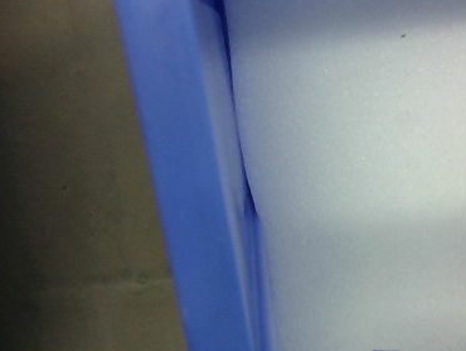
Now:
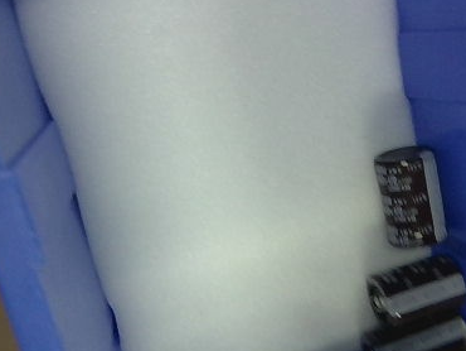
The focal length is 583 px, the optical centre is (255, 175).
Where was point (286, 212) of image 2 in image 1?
out of view
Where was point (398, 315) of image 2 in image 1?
out of view
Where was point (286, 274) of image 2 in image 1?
out of view
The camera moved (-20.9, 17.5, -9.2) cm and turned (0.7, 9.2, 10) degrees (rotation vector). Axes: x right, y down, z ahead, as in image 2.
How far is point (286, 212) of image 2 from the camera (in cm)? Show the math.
In image 1: out of view, so can't triangulate
Depth by eye ≈ 30.1 cm
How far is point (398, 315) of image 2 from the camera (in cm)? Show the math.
In image 1: out of view, so can't triangulate
Depth by eye ≈ 28.9 cm
